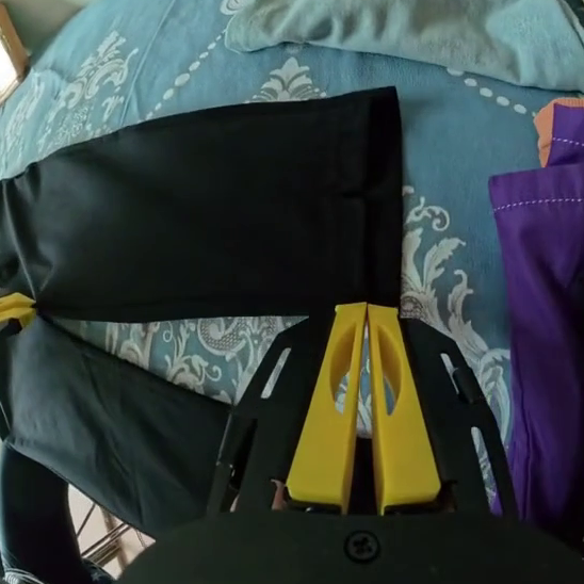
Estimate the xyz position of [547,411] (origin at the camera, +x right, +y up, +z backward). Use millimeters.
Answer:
(139, -66, -116)

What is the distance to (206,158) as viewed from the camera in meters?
0.251

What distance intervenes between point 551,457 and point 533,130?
24.2 cm

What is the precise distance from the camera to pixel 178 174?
258mm

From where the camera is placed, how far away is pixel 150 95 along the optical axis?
1.030ft

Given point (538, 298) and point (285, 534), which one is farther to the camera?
point (538, 298)

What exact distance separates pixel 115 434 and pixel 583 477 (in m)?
0.391

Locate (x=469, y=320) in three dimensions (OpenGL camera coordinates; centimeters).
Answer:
(11.9, -1.8, -17.7)

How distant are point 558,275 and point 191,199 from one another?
27.4 cm

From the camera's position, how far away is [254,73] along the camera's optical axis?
259mm

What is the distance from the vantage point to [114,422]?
0.271 metres

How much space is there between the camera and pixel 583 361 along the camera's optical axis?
106 mm

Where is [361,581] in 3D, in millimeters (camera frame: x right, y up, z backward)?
(8, -48, -34)

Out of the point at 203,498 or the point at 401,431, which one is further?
the point at 203,498

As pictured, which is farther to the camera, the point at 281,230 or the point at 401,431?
the point at 281,230

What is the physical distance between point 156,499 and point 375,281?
0.293 m

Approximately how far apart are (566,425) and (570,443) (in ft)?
0.037

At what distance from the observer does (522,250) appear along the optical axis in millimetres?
132

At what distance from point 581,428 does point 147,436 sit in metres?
0.338

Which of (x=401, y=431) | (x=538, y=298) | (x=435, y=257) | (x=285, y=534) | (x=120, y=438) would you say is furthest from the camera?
(x=120, y=438)

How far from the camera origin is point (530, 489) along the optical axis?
11.4 centimetres

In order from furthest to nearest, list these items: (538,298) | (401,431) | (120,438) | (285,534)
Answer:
(120,438)
(538,298)
(401,431)
(285,534)

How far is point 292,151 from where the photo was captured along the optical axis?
226 mm
